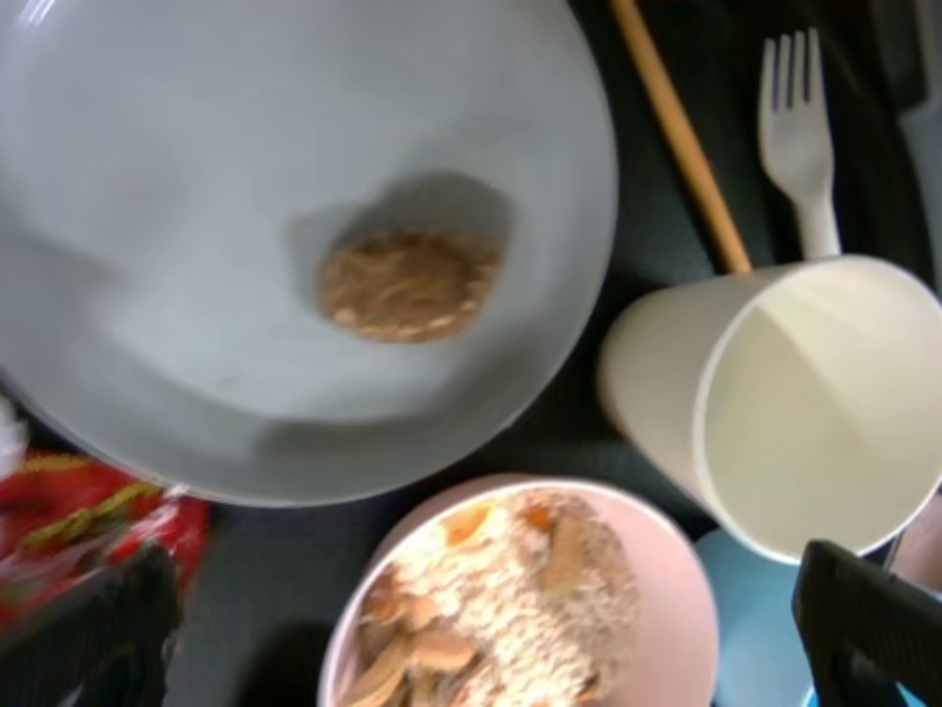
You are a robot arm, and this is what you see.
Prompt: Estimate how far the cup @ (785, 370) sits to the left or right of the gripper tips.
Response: 9.1 cm right

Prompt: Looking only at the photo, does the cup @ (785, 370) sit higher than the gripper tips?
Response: yep

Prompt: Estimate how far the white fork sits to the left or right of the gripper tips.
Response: 11.1 cm right

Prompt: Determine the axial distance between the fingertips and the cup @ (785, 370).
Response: roughly 10.4 cm

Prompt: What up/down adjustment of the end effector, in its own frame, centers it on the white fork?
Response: 3.5 cm up

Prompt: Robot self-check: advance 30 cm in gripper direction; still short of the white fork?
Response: nope

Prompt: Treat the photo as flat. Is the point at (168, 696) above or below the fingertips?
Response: below

